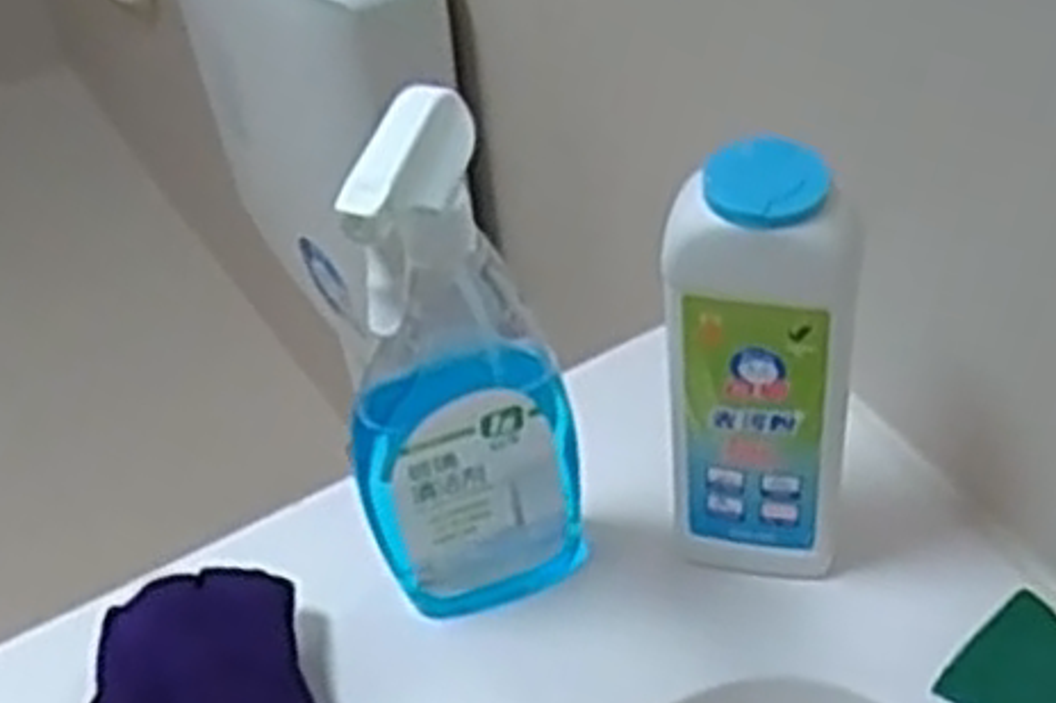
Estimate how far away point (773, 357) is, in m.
0.607
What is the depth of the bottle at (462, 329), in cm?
59.9
